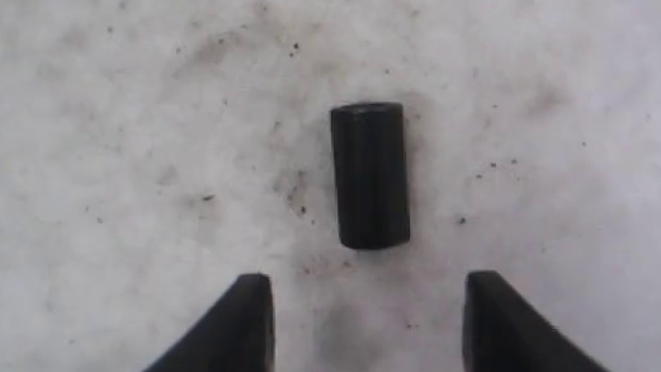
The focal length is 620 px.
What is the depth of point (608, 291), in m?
0.17
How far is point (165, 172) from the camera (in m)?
0.15
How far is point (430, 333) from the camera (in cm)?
16.8
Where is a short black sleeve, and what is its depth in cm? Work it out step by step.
Pixel: (371, 177)
Endpoints: (334, 178), (407, 173)
Apparent span = √((407 - 334)² + (178 - 173)²) = 73 px
Real span ≈ 1.8 cm
Depth = focal length · real span / apparent span = 620 · 1.8 / 73 = 15.3 cm
